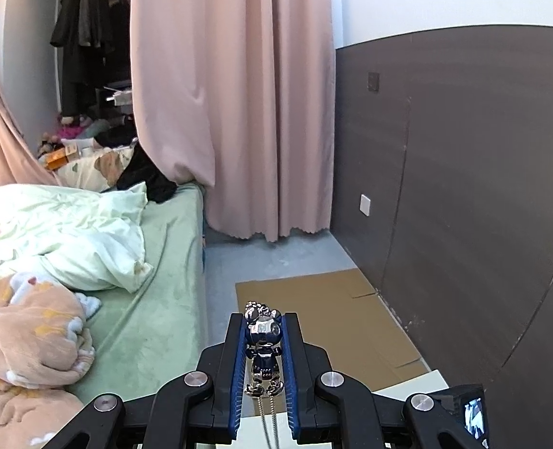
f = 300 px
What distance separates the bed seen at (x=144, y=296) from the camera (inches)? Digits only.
27.4

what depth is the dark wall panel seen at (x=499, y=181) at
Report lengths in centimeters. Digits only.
63.8

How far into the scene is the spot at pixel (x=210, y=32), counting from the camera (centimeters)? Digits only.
126.3

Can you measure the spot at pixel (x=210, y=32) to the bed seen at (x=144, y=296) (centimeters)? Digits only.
131.0

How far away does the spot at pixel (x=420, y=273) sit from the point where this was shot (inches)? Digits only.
40.9

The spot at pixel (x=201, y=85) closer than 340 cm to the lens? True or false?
true

